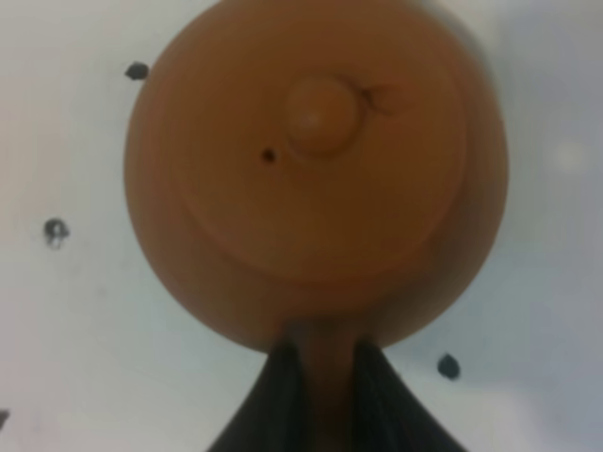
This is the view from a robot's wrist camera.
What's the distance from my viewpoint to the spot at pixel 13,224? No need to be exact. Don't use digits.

twenty-three centimetres

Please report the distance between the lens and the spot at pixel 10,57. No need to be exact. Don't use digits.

twenty-four centimetres

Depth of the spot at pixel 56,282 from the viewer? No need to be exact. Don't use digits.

twenty-two centimetres

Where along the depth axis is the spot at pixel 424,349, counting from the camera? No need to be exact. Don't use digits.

twenty-one centimetres

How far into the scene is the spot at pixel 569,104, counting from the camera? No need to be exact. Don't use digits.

twenty-three centimetres

